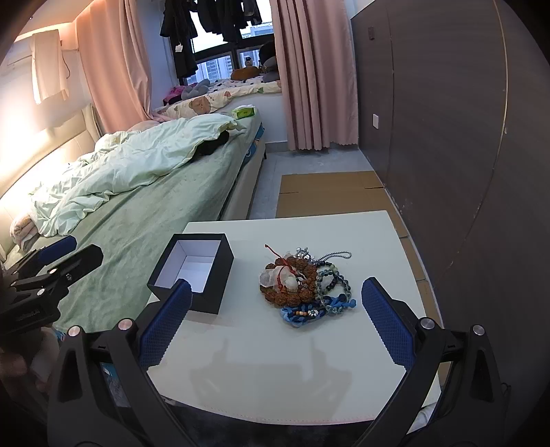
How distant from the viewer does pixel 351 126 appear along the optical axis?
1.58 metres

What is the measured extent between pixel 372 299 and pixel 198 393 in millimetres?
255

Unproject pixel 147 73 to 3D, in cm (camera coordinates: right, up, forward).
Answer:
(-119.7, 136.5, 133.6)

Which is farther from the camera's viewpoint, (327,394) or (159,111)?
(159,111)

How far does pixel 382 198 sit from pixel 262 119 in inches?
47.16

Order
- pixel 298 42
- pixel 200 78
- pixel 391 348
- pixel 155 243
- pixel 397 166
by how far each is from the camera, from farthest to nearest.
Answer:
pixel 200 78 → pixel 298 42 → pixel 397 166 → pixel 155 243 → pixel 391 348

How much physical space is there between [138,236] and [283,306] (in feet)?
1.36

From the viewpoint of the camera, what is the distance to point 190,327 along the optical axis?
27.1cm

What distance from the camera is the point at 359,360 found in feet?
0.67

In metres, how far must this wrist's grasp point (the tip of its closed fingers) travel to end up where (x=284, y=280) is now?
0.17

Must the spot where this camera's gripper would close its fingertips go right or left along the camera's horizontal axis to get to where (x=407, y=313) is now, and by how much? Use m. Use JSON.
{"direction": "right", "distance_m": 0.053}

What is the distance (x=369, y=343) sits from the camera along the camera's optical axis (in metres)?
0.22

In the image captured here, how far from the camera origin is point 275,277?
30.0cm

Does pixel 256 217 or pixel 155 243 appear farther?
pixel 256 217

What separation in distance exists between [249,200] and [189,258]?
0.76m

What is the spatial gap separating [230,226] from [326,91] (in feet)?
4.80

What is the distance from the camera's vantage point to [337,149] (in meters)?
1.81

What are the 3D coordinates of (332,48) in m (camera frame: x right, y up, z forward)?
(0.426, 1.294, 1.160)

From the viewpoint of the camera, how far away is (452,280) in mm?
533

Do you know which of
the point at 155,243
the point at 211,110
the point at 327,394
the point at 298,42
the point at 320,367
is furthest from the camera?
the point at 211,110

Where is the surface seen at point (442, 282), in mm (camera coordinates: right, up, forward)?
(643, -241, 600)

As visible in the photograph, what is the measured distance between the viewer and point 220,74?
7.311ft

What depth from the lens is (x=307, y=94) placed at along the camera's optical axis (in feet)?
4.65

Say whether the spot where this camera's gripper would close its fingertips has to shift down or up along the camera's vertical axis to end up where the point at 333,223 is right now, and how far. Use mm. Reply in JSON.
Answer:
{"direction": "up", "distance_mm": 29}

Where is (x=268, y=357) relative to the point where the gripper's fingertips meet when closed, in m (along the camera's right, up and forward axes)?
(-0.010, -0.139, 0.099)

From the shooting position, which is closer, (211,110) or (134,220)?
(134,220)

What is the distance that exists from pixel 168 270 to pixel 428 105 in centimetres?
98.3
